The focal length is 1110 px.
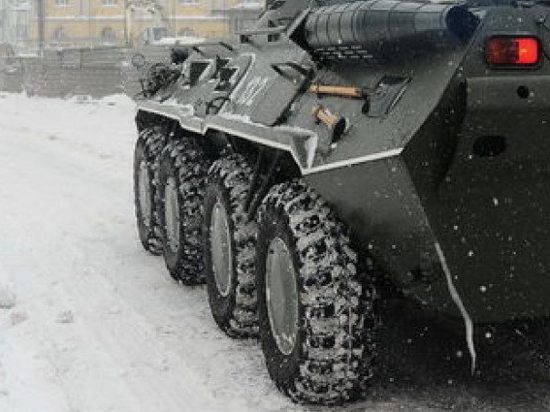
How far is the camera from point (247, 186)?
19.0 ft

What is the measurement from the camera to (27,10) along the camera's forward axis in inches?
2610

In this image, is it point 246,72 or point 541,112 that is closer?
point 541,112

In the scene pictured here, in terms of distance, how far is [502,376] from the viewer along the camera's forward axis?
203 inches

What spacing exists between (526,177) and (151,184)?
4.66 metres

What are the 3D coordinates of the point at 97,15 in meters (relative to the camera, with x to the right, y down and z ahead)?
(-8.92, -9.58, 55.08)

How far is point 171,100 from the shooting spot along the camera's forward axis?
26.2 ft

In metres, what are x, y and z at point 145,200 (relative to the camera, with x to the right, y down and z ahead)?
(-1.00, -0.05, 8.50)

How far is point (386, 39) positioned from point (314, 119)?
67 cm

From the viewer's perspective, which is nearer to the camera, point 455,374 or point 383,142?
point 383,142

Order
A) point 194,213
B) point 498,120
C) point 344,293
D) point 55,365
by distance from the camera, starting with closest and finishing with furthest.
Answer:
1. point 498,120
2. point 344,293
3. point 55,365
4. point 194,213

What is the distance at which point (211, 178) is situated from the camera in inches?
245

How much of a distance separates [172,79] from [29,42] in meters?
52.7

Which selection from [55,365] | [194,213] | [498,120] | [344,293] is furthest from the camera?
[194,213]

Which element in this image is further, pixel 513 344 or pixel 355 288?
pixel 513 344

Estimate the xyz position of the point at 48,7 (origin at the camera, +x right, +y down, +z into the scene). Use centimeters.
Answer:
(-1203, -1052, 5798)

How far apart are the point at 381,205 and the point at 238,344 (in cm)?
194

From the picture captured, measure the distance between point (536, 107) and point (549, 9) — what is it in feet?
1.34

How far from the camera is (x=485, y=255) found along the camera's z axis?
13.3ft

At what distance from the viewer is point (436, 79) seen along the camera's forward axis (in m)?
3.89

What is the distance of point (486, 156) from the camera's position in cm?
387

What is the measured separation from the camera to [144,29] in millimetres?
48278

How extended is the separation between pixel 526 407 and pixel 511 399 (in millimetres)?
111
